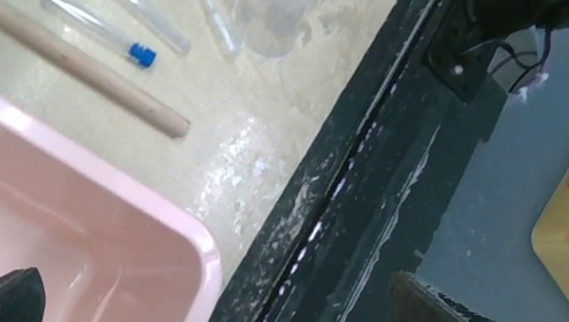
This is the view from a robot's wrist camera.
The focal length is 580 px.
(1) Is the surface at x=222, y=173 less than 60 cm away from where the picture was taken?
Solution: yes
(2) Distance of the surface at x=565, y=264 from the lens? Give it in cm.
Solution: The camera is 60.8 cm from the surface at x=565, y=264.
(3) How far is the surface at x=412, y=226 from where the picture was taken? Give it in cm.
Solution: Its depth is about 53.4 cm.
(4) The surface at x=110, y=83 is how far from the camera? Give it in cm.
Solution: Around 39.5 cm.
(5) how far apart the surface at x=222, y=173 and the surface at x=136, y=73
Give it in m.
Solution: The distance is about 0.098 m.
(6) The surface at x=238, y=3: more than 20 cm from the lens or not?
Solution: yes
